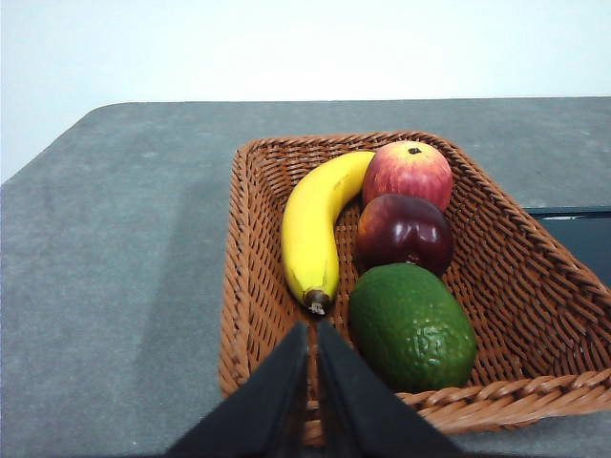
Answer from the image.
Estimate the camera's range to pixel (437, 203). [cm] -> Estimated at 32.7 cm.
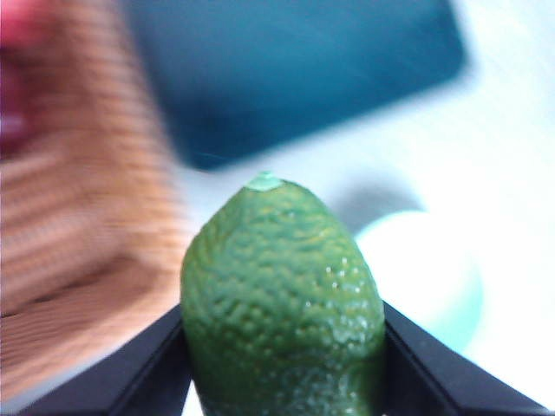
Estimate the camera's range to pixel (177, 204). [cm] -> Estimated at 28.3 cm.
